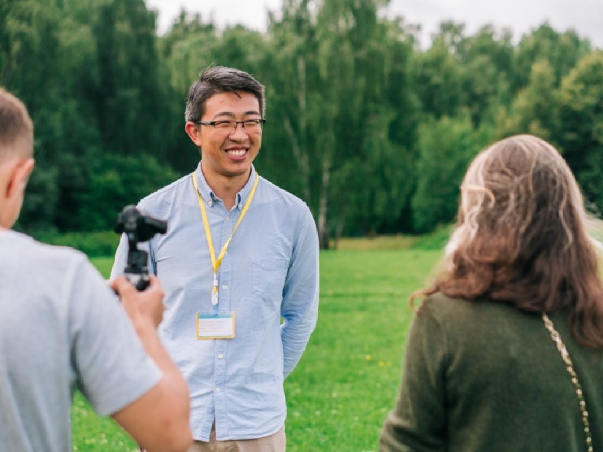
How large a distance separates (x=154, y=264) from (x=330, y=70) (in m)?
35.8

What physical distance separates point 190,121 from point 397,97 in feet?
137

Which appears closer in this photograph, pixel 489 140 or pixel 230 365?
pixel 230 365

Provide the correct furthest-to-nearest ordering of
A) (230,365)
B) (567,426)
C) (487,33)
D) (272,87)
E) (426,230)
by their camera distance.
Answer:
(487,33), (426,230), (272,87), (230,365), (567,426)

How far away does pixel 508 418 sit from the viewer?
223cm

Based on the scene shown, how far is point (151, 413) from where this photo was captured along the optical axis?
1.88 meters

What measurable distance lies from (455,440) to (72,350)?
118cm

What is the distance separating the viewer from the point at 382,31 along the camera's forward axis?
40161mm

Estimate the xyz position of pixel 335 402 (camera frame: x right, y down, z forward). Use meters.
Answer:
(0.40, 2.06, 8.91)

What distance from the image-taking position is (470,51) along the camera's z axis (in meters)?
77.2

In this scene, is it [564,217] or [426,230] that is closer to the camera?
[564,217]

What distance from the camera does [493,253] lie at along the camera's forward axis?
2265 millimetres

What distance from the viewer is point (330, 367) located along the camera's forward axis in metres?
10.8

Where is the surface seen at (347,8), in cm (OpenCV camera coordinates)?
(234, -1109, 3897)

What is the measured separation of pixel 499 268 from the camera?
2271mm

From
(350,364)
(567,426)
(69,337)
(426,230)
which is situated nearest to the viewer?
(69,337)

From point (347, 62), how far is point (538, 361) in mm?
37574

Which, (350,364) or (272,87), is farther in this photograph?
(272,87)

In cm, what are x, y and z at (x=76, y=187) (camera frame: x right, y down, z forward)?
(-1287, -218, 4382)

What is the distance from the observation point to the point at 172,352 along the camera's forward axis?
141 inches

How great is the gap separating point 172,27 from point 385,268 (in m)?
39.8

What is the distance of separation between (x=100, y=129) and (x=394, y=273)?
2908 centimetres

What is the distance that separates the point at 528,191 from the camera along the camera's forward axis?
2.32 metres
